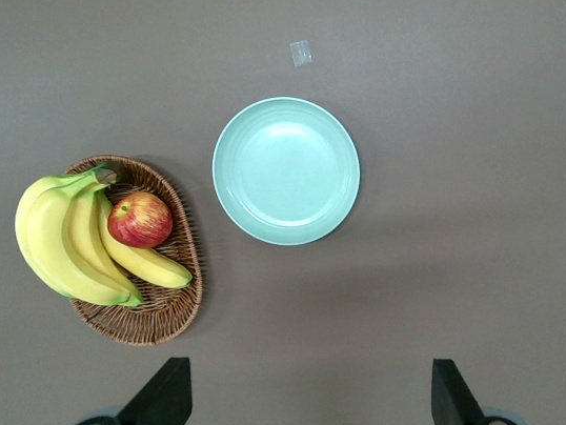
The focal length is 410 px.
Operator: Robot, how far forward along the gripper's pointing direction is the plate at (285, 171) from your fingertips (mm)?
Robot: 406
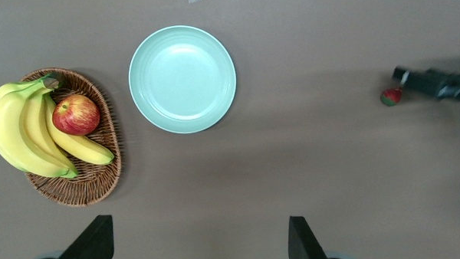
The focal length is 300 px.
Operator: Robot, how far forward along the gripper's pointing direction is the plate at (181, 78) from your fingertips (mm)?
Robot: 406
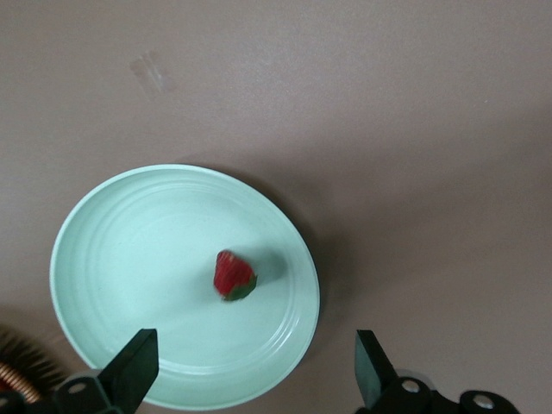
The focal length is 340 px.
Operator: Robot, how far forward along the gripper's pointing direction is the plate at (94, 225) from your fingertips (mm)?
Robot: 85
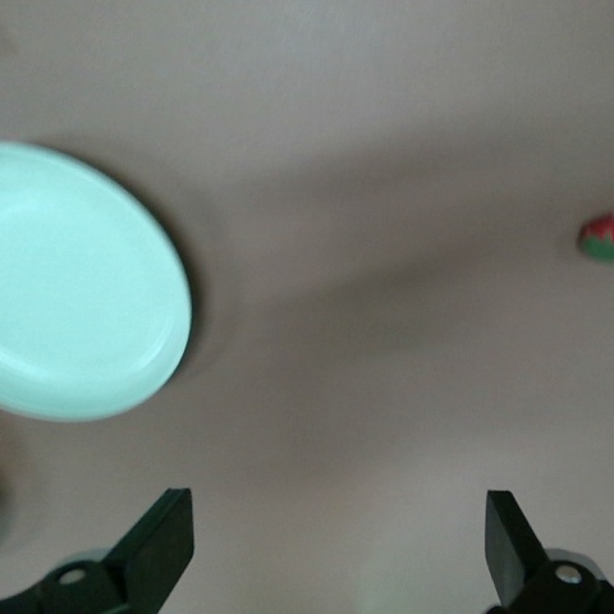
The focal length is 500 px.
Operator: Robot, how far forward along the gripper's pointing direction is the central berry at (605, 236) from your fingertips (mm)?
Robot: 184
